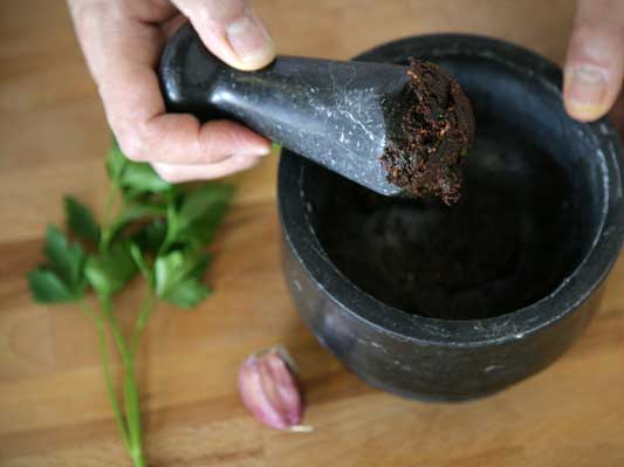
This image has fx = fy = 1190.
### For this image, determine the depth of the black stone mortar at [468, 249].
467 millimeters

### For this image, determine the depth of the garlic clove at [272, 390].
460 millimeters

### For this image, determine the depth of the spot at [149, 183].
490 millimeters

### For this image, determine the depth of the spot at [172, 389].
474 millimeters

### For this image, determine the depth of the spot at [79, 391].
475 millimeters

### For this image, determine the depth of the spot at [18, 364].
480 millimeters

